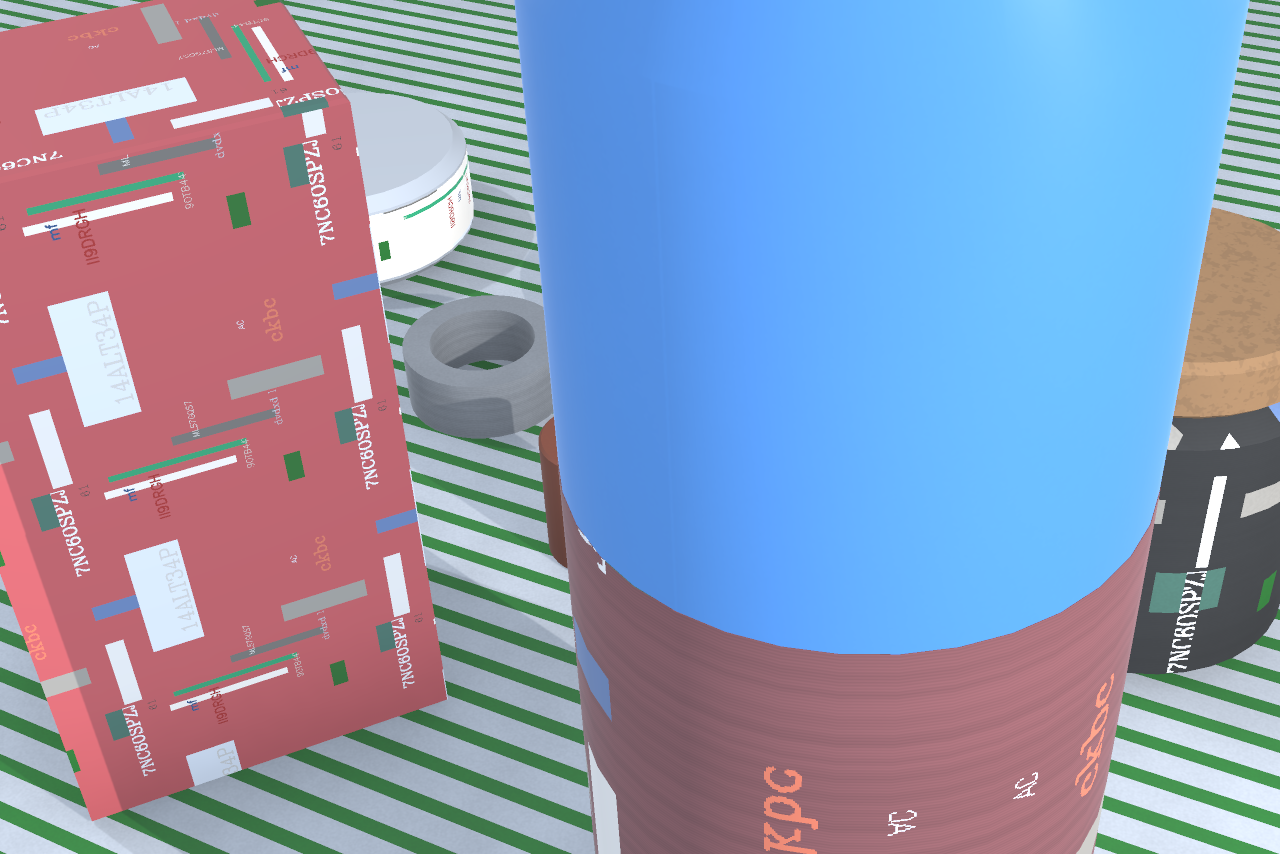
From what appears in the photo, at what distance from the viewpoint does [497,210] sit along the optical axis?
2.024 feet

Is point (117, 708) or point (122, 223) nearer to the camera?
point (122, 223)

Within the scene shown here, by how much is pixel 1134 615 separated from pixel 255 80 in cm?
19.4

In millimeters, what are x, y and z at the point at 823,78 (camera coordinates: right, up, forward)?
(19, 35, 174)

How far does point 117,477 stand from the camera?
35.3 cm

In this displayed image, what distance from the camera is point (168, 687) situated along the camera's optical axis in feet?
1.277

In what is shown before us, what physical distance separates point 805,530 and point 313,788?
233 millimetres

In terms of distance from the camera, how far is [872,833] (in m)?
0.242

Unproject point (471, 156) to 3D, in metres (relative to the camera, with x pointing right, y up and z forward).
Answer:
(-0.064, 0.102, 0.649)

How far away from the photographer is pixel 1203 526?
0.388 metres

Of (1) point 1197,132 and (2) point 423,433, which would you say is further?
(2) point 423,433

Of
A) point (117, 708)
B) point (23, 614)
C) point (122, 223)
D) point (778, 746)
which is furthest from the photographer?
point (117, 708)

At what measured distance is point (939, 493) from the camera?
205 millimetres

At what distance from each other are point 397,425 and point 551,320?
0.154 metres

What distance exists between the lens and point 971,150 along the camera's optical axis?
0.176m

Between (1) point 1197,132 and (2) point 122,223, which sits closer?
(1) point 1197,132

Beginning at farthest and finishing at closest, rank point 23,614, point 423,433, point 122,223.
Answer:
1. point 423,433
2. point 23,614
3. point 122,223

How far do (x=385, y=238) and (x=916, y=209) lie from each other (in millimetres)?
404

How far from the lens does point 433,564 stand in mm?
469

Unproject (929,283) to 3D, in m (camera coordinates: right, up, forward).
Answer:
(0.031, 0.016, 0.186)

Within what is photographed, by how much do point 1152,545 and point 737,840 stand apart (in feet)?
0.585

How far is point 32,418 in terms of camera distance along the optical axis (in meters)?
0.337

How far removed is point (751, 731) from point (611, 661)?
0.025m
